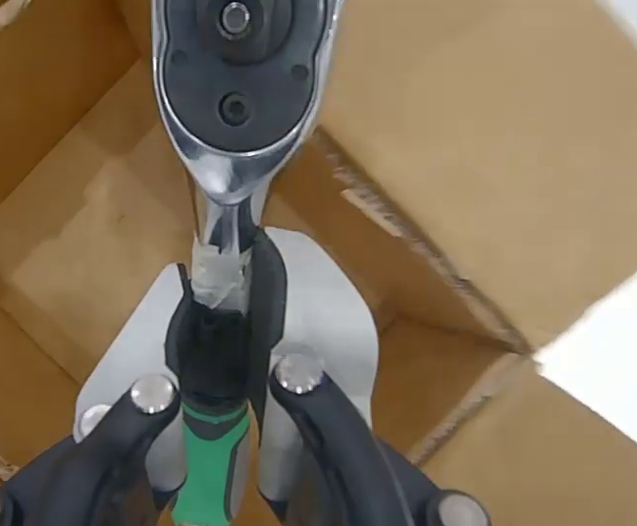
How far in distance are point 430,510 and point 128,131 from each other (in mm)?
347

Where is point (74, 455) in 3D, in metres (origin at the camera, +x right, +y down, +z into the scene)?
(-0.038, 0.030, 0.069)

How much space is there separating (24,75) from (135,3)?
0.077m

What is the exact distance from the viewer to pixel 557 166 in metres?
0.233

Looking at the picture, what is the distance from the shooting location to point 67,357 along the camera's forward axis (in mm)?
347

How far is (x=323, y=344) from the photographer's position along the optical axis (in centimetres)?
9.2

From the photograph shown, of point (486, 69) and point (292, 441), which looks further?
point (486, 69)

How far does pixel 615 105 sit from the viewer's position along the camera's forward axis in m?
0.230

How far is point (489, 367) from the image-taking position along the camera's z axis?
0.254m

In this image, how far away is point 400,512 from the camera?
69 millimetres

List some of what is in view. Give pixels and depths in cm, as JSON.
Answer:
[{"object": "ratchet wrench", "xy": [243, 40], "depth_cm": 8.0}]

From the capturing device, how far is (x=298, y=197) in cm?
33.8

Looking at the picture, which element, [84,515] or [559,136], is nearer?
[84,515]

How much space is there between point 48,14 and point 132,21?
2.40 inches

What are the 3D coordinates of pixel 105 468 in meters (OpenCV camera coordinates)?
(-0.032, 0.032, 0.069)

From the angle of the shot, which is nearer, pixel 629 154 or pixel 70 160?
pixel 629 154

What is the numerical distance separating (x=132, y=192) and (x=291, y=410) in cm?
31.4

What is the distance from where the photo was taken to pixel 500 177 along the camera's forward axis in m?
0.232
